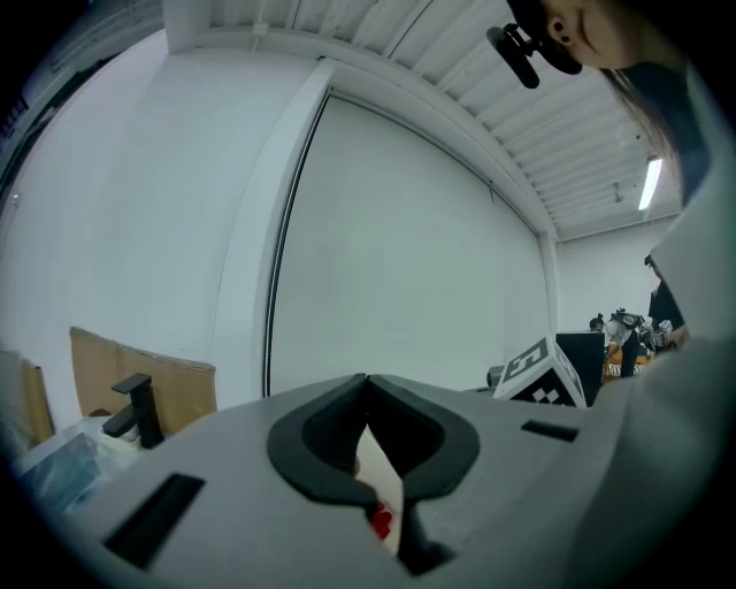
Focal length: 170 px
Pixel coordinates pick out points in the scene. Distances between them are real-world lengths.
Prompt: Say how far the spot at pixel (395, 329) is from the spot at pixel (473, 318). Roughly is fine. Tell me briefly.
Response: I'd say 67 cm.

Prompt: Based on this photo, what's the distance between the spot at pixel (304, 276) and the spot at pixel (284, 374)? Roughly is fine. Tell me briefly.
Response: The distance is about 38 cm.

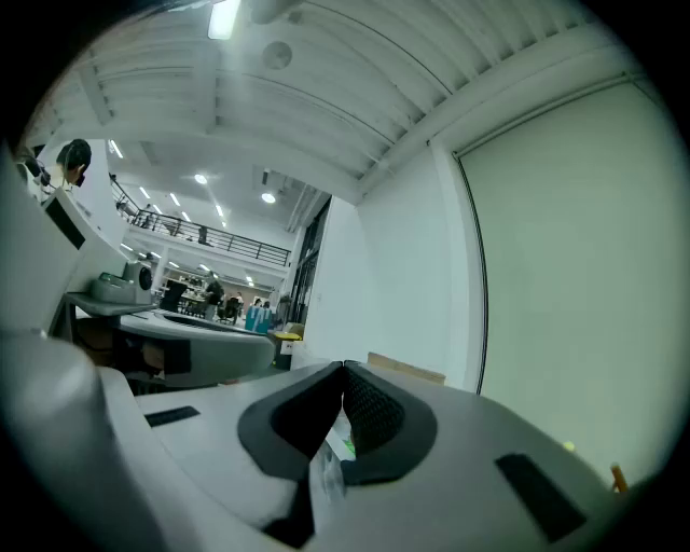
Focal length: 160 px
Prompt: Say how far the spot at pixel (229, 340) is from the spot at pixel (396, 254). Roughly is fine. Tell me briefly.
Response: I'd say 125 cm.

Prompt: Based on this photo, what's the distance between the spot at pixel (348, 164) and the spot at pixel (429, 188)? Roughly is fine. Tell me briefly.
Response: The distance is about 118 cm.

